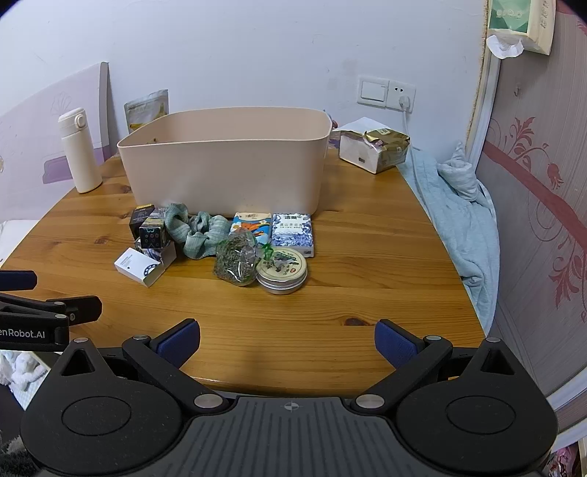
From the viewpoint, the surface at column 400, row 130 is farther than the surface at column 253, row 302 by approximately 0.463 m.
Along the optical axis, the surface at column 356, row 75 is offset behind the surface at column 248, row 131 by 0.174 m.
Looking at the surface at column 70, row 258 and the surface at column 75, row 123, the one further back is the surface at column 75, row 123.
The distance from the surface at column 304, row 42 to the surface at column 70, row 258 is 0.741 m.
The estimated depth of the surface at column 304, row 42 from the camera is 0.578 m.
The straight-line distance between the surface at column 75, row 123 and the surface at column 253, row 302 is 0.489 m.
